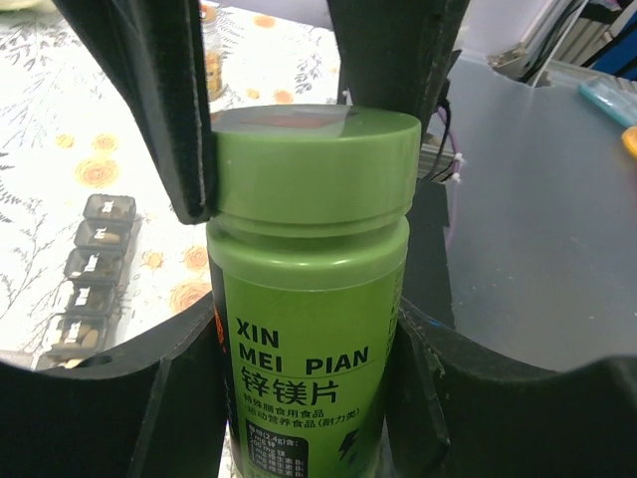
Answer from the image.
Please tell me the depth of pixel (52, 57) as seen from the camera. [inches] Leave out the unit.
18.2
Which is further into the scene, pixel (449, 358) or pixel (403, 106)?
pixel (403, 106)
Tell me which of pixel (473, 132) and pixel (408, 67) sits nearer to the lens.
pixel (408, 67)
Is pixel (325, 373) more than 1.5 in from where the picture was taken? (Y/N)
Y
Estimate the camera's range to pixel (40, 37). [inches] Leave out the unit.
18.8
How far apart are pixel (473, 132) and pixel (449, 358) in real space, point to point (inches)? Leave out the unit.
21.2
